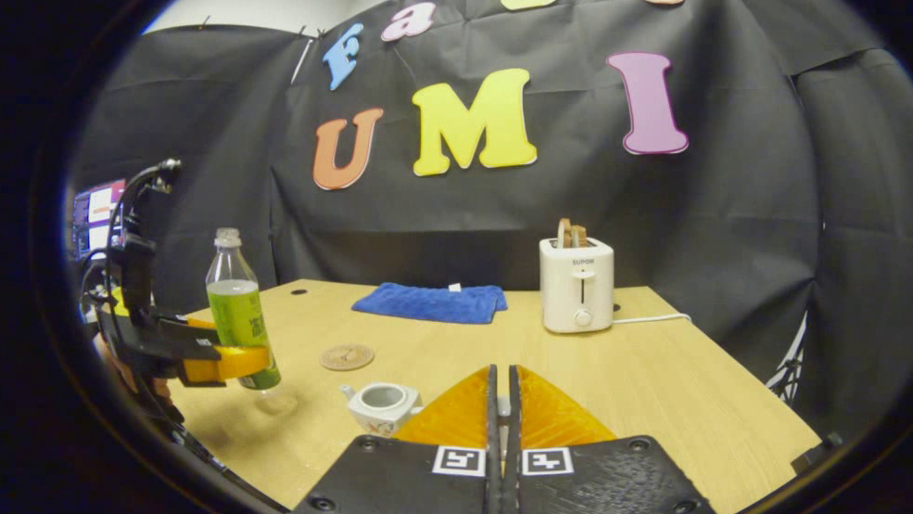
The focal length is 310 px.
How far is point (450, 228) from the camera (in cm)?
84.7
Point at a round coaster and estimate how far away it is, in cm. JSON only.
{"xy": [347, 355], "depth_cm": 42.3}
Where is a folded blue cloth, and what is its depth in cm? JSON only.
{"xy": [431, 302], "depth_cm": 69.1}
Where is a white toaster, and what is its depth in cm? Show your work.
Position in the image: (576, 283)
Edge pixels: (540, 285), (613, 285)
Span in pixels = 613 − 540 = 73 px
Real span ≈ 12.9 cm
Depth = focal length × real span / span in pixels = 310 × 12.9 / 73 = 54.8 cm
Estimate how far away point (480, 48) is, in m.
0.738
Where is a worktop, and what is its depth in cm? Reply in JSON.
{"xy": [653, 379], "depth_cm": 33.6}
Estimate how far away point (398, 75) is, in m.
0.853
